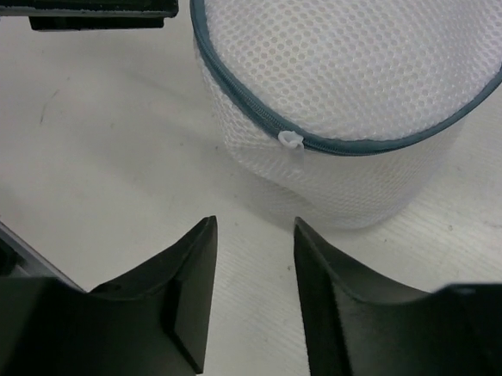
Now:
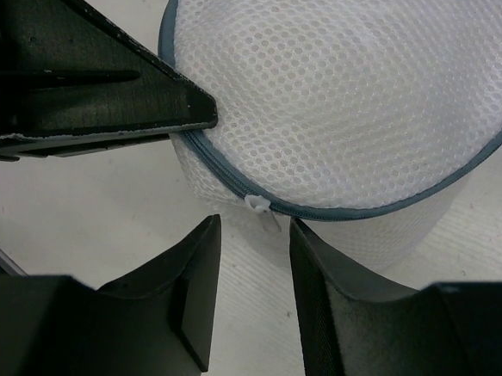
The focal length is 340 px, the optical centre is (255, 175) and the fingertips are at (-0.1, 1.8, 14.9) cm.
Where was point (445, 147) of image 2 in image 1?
[455, 84]
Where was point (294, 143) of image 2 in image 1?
[323, 80]
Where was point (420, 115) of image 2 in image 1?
[432, 55]
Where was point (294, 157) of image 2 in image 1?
[324, 92]
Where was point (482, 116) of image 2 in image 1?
[483, 59]
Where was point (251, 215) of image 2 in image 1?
[281, 155]
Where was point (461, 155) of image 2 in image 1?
[467, 91]
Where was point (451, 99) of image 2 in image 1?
[457, 43]
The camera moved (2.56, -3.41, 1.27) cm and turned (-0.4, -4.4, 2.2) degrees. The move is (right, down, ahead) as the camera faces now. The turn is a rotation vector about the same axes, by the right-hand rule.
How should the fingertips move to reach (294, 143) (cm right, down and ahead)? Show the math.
In image 1: (323, 80)
Lens distortion: small
With the camera's turn undone = (323, 80) rotated by (0.4, 4.4, -2.2) degrees = (347, 73)
Disparity in y = 73 - 143 = -70 px
Pixels from centre = 73 - 175 = -102 px
Depth = (focal length * move down - pixels from centre * move ahead) / disparity = (340 * (-3.41) - (-102) * 1.27) / (-70) = (-1159.4 - (-129.54)) / (-70) = -1029.86 / (-70) = 14.7 cm
Right of the camera = (x - centre x) * depth / focal length = (294 - 255) * 14.7 / 340 = 1.7 cm
Down from the camera = (y - centre y) * depth / focal length = (143 - 175) * 14.7 / 340 = -1.4 cm
From the fingertips = (right, down, depth) - fingertips = (1.7, -1.4, 14.7) - (-0.1, 1.8, 14.9) = (1.8, -3.2, -0.2) cm
Is that point where the fingertips would close? no
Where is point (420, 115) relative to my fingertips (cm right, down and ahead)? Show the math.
In image 1: (432, 55)
Lens distortion: small
With the camera's turn undone = (432, 55) rotated by (0.4, 4.4, -2.2) degrees = (462, 39)
Disparity in y = 39 - 115 = -76 px
Pixels from centre = 39 - 175 = -136 px
Depth = (focal length * move down - pixels from centre * move ahead) / disparity = (340 * (-3.41) - (-136) * 1.27) / (-76) = (-1159.4 - (-172.72)) / (-76) = -986.68 / (-76) = 13.0 cm
Right of the camera = (x - centre x) * depth / focal length = (420 - 255) * 13.0 / 340 = 6.3 cm
Down from the camera = (y - centre y) * depth / focal length = (115 - 175) * 13.0 / 340 = -2.3 cm
From the fingertips = (right, down, depth) - fingertips = (6.3, -2.3, 13.0) - (-0.1, 1.8, 14.9) = (6.4, -4.1, -1.9) cm
Is that point where the fingertips would close? no
